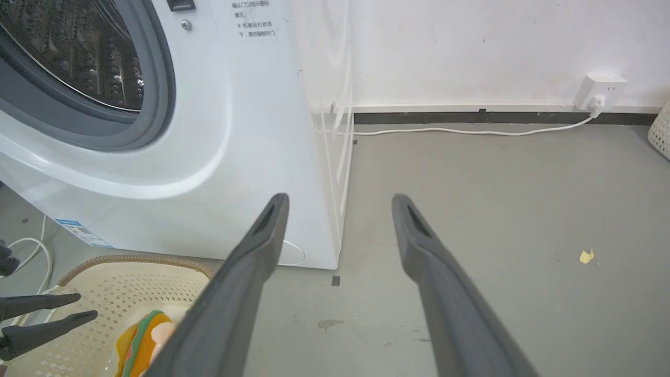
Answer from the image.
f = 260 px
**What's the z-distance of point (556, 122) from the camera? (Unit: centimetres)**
74.7

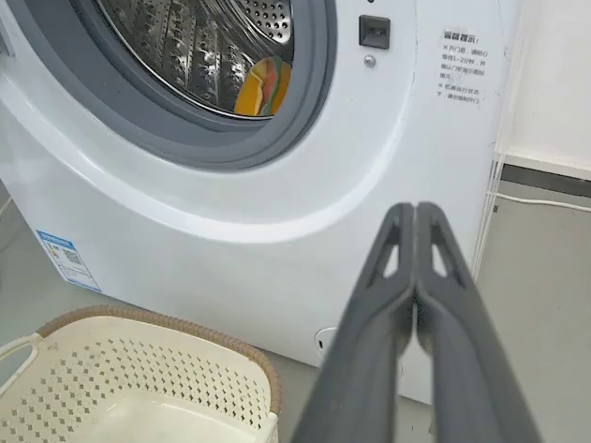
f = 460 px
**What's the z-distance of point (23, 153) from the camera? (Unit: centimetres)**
61.0

